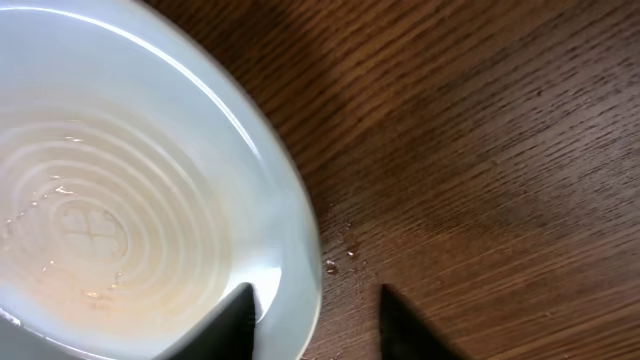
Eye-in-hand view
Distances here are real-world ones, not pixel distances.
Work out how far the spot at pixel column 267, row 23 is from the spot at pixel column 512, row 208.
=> 4.0 inches
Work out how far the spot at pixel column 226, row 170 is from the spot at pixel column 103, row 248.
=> 2.7 inches
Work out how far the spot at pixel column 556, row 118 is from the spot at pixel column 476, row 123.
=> 0.9 inches
